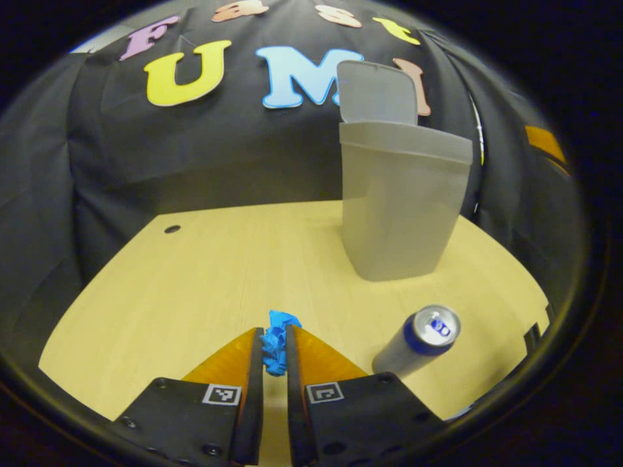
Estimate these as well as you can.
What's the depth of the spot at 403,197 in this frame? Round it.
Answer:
Roughly 11 in.
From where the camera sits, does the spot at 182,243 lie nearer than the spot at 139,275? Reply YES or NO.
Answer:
NO.
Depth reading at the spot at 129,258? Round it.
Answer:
Roughly 15 in.
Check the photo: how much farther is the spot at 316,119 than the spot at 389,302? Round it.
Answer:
Roughly 12 in.
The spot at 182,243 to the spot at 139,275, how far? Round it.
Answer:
Roughly 6 in.
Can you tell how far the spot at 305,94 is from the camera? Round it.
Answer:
Roughly 22 in.
